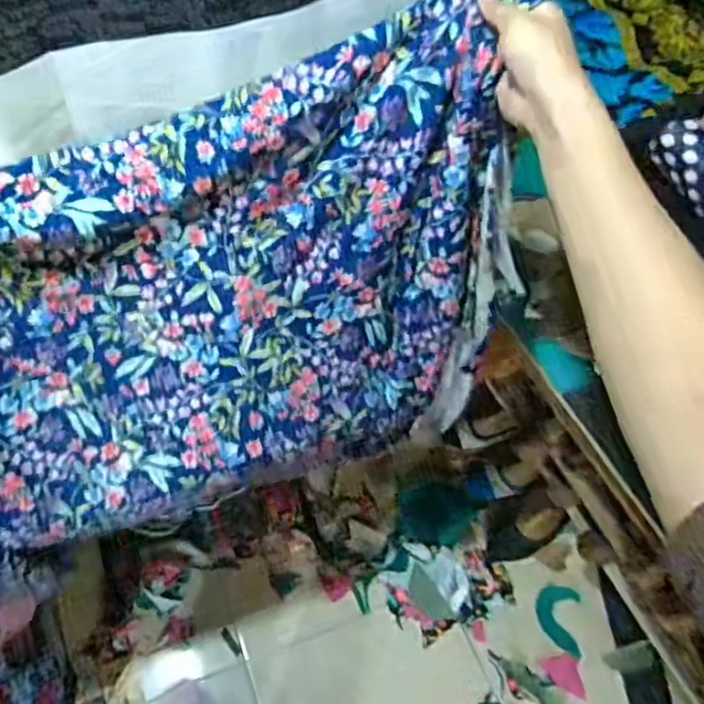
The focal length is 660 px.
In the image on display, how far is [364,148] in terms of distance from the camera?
1.812 ft

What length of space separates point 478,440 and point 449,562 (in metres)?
0.249

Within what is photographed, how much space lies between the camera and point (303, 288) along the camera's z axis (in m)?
0.625

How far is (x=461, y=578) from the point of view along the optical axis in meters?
1.346

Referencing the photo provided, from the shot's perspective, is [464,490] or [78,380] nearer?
[78,380]

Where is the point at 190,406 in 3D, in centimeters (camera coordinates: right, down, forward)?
(-16.2, 5.2, 64.8)

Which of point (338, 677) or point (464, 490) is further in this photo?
point (464, 490)

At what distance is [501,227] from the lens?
2.025 ft

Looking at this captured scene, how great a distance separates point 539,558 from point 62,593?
0.873 meters

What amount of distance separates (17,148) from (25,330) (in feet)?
1.418

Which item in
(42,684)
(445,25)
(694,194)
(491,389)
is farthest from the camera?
(491,389)

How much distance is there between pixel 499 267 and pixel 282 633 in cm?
90.4

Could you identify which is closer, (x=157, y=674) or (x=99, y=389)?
(x=99, y=389)

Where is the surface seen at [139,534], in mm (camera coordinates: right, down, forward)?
(-409, 343, 1261)

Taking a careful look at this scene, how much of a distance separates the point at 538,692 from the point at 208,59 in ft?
3.839

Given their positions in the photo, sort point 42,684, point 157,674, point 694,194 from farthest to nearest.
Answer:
point 157,674
point 42,684
point 694,194

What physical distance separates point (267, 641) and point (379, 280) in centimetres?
87.7

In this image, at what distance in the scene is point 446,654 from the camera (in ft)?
4.232

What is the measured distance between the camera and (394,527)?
1379 mm

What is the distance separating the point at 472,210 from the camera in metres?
0.592

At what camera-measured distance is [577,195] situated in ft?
1.395

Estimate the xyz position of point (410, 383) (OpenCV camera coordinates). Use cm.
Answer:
(5.6, 2.8, 71.3)

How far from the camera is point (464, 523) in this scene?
1.384 m
